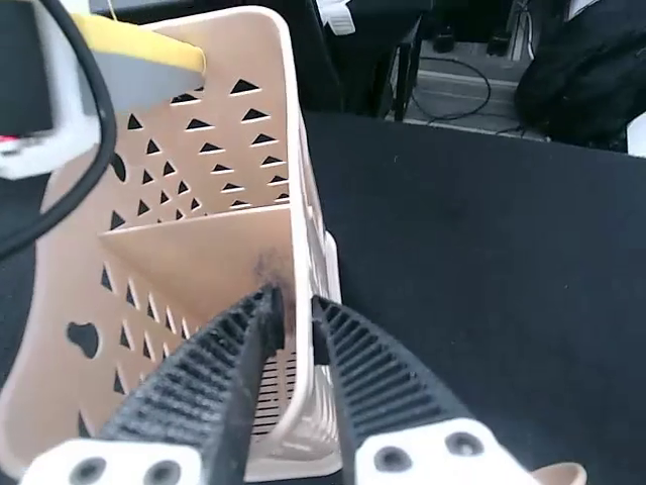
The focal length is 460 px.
Depth reading at point (x=398, y=413)? Use a full sentence.
Point (x=398, y=413) lies at roughly 8.6 cm from the camera.
between point (x=468, y=117) and point (x=264, y=20) which is further from camera
Use a full sentence.
From the camera's viewpoint, the farther of point (x=468, y=117) and point (x=264, y=20) is point (x=468, y=117).
farther from camera: point (x=579, y=251) or point (x=54, y=317)? Use a full sentence.
Of the pair point (x=579, y=251) and point (x=54, y=317), the one farther out is point (x=579, y=251).
Do you think point (x=185, y=451) or point (x=375, y=187) is closer to the camera? Use a full sentence.
When point (x=185, y=451) and point (x=375, y=187) are compared by distance to the camera, the closer is point (x=185, y=451).
